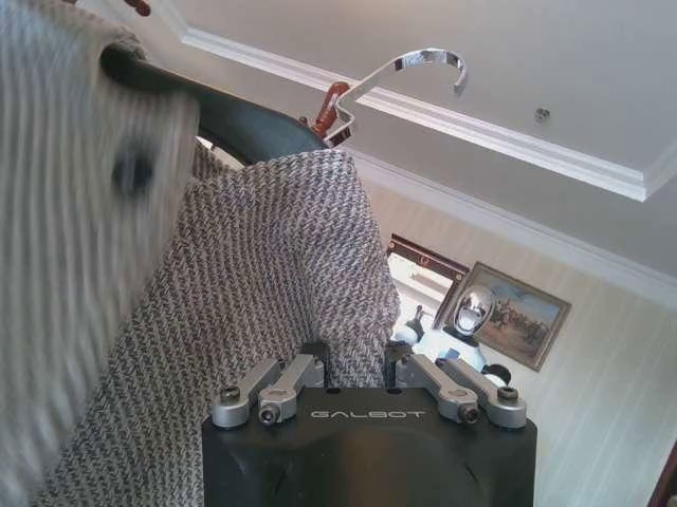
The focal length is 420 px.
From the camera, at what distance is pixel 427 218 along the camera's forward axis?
3842mm

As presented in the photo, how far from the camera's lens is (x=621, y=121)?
85.70 inches

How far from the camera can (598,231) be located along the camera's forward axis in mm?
3113

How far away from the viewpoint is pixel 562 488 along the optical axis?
3017 millimetres

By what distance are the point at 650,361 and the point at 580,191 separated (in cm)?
146.5

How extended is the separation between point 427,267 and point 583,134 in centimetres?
162.4

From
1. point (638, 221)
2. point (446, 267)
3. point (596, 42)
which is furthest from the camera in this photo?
point (446, 267)

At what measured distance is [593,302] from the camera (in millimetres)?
3289

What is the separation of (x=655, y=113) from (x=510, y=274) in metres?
1.726

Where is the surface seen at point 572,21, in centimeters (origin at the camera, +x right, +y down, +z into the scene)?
(104.7, -103.4, 180.0)

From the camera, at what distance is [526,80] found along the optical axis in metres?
2.266

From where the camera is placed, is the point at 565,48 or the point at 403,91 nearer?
the point at 565,48

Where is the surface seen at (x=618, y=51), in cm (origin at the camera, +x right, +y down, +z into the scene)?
(126.0, -91.4, 182.1)

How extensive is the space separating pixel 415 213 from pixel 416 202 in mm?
120

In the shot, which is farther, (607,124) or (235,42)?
(235,42)

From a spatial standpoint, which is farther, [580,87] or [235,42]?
[235,42]

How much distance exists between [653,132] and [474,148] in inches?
41.11

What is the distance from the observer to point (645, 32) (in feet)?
5.511

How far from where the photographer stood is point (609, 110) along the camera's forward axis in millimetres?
2151

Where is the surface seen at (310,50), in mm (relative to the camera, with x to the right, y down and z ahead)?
(-176, -1568, 3121)

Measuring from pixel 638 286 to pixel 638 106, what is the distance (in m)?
1.793

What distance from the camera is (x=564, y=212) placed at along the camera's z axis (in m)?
3.127

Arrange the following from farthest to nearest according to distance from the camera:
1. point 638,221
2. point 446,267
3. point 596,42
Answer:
point 446,267, point 638,221, point 596,42
